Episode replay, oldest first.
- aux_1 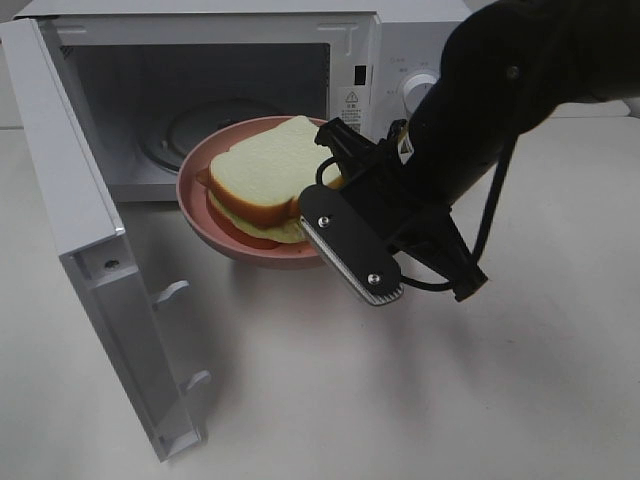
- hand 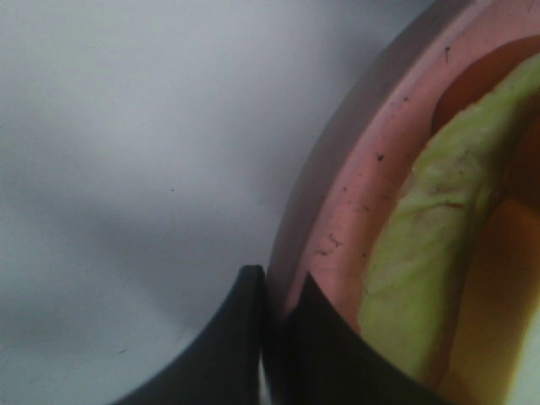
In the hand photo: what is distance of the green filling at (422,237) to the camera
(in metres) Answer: 0.115 m
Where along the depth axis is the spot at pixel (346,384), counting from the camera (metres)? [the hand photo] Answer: 0.064 m
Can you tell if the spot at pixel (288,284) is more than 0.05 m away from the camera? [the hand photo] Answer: yes
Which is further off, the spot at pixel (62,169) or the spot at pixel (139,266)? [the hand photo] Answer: the spot at pixel (139,266)
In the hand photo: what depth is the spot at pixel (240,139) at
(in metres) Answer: 0.228 m
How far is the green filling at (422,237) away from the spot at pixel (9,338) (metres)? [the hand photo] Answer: 0.209 m
